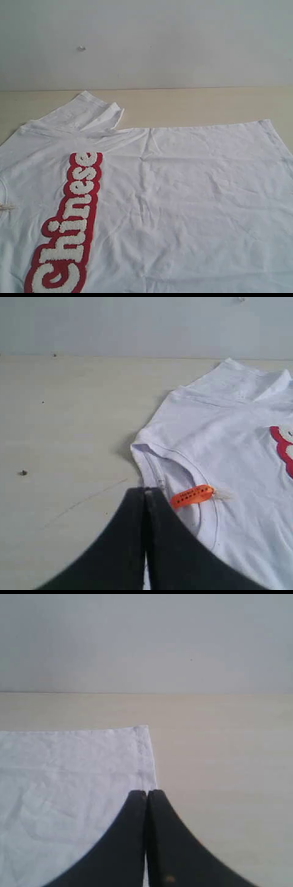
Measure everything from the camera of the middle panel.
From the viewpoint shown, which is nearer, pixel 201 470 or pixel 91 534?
pixel 91 534

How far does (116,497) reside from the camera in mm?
342

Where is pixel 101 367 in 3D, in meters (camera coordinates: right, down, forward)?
(-0.093, -0.158, 0.616)

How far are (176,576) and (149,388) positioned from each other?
0.498 metres

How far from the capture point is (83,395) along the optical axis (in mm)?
524

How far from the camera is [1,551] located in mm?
289

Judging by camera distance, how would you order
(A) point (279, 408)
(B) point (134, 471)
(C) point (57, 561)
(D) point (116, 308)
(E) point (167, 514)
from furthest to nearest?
(D) point (116, 308) → (A) point (279, 408) → (B) point (134, 471) → (C) point (57, 561) → (E) point (167, 514)

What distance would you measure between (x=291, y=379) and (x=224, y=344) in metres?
0.153

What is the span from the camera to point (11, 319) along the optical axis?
605mm

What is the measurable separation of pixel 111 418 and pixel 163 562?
408 mm

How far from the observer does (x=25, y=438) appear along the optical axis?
1.397 ft

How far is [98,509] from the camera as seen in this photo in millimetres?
329

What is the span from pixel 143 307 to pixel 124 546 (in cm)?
58.8

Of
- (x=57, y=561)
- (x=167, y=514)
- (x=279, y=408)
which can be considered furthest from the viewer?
(x=279, y=408)

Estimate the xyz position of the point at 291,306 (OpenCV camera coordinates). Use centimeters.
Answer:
(27.9, -26.4, 57.9)

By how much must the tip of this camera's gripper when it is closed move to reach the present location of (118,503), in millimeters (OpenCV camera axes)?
(-31, 40, 214)

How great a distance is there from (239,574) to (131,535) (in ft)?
0.097

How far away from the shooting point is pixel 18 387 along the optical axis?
1.785ft

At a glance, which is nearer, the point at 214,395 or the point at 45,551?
the point at 45,551

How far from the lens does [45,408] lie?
487mm

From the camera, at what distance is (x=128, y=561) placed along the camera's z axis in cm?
7.0

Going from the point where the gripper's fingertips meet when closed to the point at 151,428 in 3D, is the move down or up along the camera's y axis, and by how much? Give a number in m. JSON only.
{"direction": "up", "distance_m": 0.049}

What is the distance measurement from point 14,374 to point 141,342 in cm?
26.5

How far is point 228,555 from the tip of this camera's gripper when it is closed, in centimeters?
19.9

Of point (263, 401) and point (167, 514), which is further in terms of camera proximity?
point (263, 401)

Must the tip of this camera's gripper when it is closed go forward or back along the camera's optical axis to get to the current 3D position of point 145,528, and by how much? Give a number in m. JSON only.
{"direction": "back", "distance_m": 0.024}

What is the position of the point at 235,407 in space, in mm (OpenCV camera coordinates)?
(147, -60, 494)
